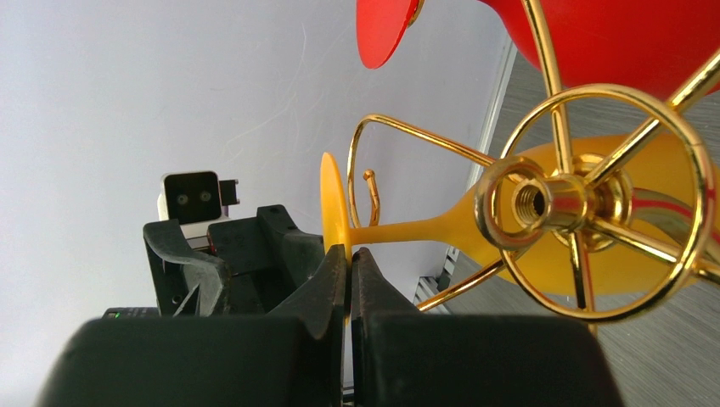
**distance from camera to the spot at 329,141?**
The spot at 329,141 sits about 595 mm away.

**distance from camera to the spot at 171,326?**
The spot at 171,326 sits about 33 mm away.

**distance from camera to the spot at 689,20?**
The spot at 689,20 sits about 143 mm away.

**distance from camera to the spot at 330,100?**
The spot at 330,100 sits about 568 mm away.

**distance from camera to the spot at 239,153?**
The spot at 239,153 sits about 559 mm away.

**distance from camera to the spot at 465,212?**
The spot at 465,212 sits about 148 mm away.

